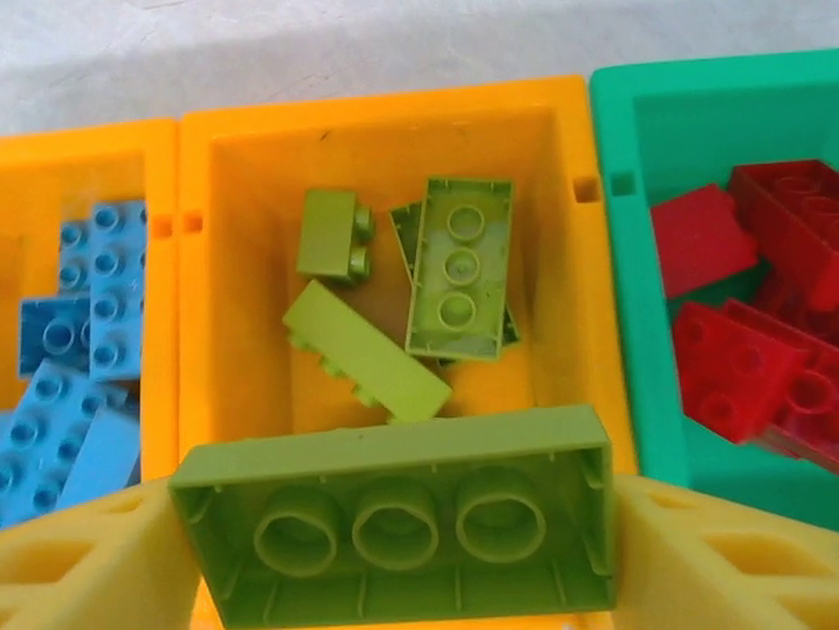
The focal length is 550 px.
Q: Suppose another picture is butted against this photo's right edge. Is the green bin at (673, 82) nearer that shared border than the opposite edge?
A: Yes.
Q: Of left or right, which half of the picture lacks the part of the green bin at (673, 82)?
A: Left.
